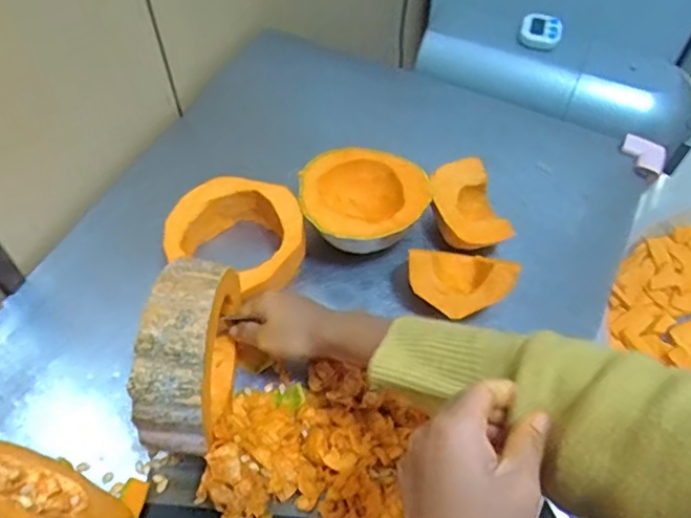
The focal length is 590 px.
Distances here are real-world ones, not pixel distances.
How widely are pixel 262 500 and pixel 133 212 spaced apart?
41.6 centimetres

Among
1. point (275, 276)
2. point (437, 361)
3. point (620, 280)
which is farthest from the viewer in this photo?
point (620, 280)

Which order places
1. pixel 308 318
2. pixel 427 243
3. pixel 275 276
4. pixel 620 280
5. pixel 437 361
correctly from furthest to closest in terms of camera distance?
pixel 620 280, pixel 427 243, pixel 275 276, pixel 308 318, pixel 437 361

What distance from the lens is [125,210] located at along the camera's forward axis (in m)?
0.75

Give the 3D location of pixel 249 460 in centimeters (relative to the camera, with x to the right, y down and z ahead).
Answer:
(-8.2, 17.2, 49.7)

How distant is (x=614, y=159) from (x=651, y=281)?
18.8cm

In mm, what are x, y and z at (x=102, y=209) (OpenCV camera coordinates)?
(-315, -64, 751)

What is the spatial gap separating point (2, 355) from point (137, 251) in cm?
18.1

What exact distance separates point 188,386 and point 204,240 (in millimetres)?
265

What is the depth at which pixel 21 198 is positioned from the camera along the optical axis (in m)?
0.65

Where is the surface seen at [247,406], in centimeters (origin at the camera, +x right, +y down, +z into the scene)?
(-9.6, 14.5, 57.5)

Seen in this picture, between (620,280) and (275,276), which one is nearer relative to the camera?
(275,276)

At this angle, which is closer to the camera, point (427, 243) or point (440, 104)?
point (427, 243)

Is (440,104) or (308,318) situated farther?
(440,104)

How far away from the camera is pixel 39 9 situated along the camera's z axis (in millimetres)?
619

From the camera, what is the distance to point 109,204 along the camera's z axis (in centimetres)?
75.4

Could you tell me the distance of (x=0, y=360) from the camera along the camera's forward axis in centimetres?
61.2

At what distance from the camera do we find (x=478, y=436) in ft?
1.00

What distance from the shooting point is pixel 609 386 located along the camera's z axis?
0.31 m

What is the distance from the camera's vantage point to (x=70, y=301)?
2.158 feet

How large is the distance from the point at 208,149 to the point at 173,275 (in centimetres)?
68.2

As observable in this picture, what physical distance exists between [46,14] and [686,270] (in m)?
0.86

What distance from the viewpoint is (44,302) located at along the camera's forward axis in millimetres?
658
